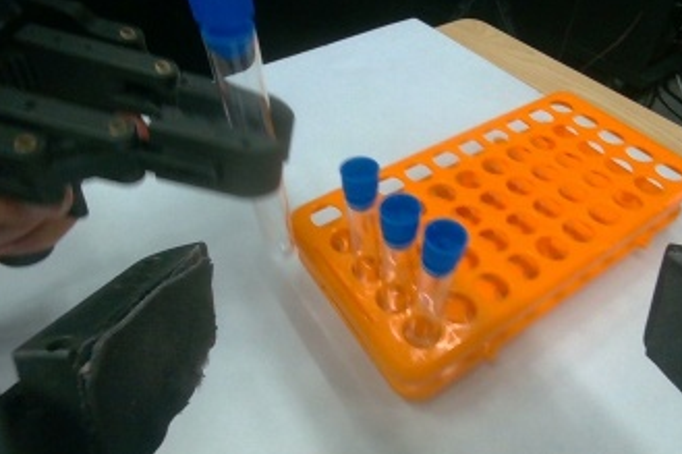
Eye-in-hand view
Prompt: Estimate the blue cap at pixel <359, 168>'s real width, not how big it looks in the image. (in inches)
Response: 0.5 inches.

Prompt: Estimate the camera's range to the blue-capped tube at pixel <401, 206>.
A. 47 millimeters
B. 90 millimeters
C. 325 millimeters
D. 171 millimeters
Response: D.

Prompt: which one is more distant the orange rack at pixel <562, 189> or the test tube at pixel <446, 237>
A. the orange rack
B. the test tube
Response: A.

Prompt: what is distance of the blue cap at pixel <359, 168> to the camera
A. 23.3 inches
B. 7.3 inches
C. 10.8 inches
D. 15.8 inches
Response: B.

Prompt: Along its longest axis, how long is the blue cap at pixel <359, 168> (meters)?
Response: 0.022 meters.

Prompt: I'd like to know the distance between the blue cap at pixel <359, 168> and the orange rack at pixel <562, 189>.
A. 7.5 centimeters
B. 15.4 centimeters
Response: B.

